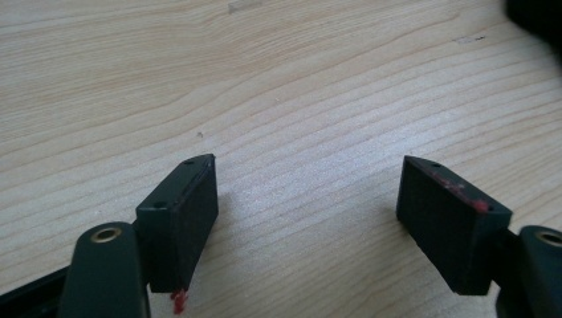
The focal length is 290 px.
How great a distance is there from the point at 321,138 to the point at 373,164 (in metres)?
0.02

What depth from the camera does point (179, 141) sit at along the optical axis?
0.12m

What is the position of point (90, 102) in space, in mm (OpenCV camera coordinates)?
(-88, -26, 132)

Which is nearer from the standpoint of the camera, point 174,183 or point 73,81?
point 174,183

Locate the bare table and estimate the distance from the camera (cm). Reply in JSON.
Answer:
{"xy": [298, 100], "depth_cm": 13.3}

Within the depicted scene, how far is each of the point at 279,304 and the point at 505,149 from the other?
4.42 inches

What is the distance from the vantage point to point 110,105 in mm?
131

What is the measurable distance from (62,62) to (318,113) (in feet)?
0.43

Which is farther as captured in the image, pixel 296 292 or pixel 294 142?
pixel 294 142

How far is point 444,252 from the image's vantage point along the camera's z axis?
0.07 meters

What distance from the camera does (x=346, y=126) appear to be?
4.97 inches

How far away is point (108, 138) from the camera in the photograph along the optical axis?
0.12 meters

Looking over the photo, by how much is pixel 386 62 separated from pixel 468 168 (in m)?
0.06

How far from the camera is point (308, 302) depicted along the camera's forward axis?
0.09 m

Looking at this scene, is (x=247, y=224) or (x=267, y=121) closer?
(x=247, y=224)

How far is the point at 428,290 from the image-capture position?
0.309ft

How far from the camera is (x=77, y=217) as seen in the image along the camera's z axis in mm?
106

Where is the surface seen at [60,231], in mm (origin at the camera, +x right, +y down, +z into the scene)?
(-80, 26, 104)
